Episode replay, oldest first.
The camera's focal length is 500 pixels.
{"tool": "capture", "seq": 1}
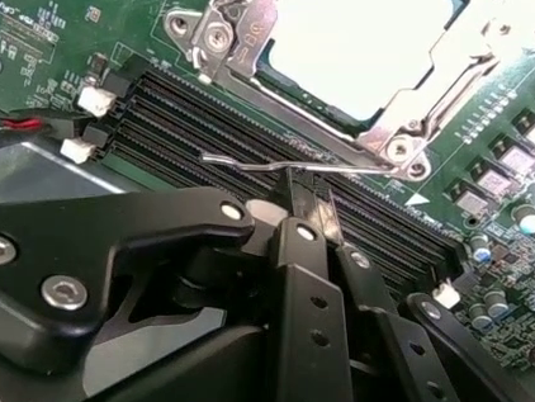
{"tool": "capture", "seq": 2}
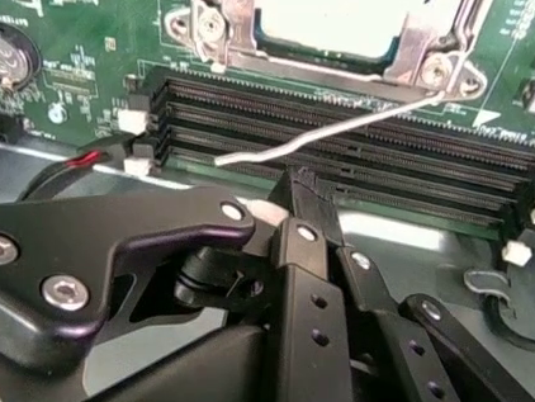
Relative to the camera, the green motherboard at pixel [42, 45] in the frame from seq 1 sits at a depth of 16.9 centimetres.
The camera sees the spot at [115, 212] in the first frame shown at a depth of 9.6 centimetres.
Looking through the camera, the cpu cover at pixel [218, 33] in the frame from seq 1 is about 15.5 centimetres away.
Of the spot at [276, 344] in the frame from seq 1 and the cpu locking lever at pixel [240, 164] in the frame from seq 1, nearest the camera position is the spot at [276, 344] in the frame from seq 1.
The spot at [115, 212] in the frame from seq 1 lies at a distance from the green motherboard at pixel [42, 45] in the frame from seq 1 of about 10.2 centimetres.
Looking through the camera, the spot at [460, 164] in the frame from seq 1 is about 17.7 centimetres away.
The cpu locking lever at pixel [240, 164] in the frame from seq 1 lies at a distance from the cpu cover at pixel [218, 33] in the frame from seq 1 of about 4.7 centimetres.
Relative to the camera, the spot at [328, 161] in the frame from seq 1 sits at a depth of 18.1 centimetres.
